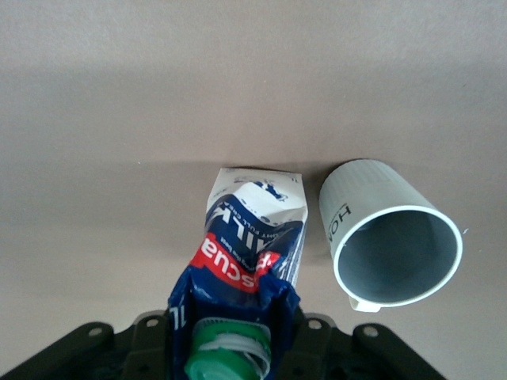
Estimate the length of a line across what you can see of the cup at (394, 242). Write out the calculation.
Actual size ~ 11.3 cm
Endpoints: (374, 160), (409, 302)
Apparent size = sqrt((409 - 374)**2 + (302 - 160)**2) = 146 px
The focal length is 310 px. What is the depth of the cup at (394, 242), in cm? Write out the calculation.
Depth = focal length * actual size / apparent size = 310 * 11.3 / 146 = 24.0 cm
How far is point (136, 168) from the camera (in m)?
0.287
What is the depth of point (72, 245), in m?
0.331
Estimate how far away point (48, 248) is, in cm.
33.5
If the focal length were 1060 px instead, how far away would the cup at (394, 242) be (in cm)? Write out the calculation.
Depth = focal length * actual size / apparent size = 1060 * 11.3 / 146 = 82.0 cm
